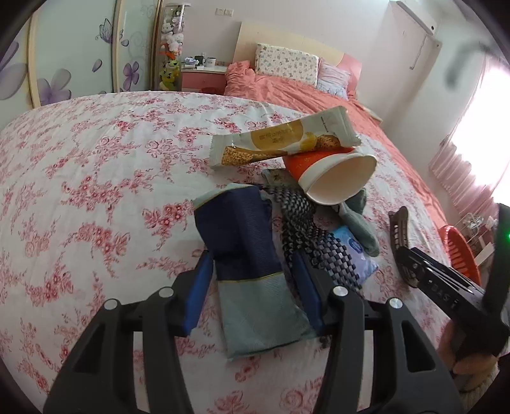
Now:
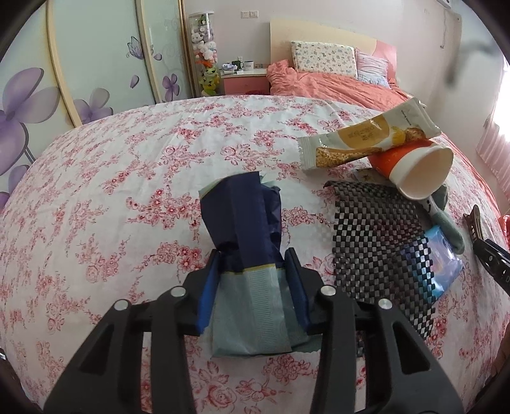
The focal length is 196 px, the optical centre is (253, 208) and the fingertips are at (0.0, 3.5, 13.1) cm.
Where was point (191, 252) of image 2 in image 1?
[104, 232]
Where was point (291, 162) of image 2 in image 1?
[204, 158]
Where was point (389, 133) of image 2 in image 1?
[300, 138]
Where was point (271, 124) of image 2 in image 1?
[199, 122]
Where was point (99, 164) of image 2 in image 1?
[46, 149]
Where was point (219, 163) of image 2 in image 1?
[142, 155]
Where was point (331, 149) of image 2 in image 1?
[239, 148]
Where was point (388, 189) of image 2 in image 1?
[299, 190]
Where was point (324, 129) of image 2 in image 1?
[250, 130]
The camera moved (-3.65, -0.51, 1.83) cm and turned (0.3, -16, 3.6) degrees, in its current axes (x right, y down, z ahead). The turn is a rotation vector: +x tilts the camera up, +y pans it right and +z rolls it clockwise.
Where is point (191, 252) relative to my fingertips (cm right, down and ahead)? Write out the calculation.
In image 1: (104, 232)
Lens distortion: too large to triangulate
Estimated depth ~ 13.6 cm
Right of the camera ~ -4.5 cm
Down from the camera ~ 3.2 cm
From the fingertips = (right, down, depth) - fingertips = (-4.5, 3.2, 13.6) - (0.0, 3.5, 13.1) = (-4.5, -0.3, 0.5) cm
Between the fingers? maybe
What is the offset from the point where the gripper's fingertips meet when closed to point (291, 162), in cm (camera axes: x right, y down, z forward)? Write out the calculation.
In image 1: (204, 158)
Lens distortion: too large to triangulate
Estimated depth ~ 19.7 cm
Right of the camera ~ 3.9 cm
Down from the camera ~ -4.8 cm
From the fingertips = (right, down, depth) - fingertips = (3.9, -4.8, 19.7) - (0.0, 3.5, 13.1) = (3.9, -8.3, 6.6) cm
Between the fingers? no
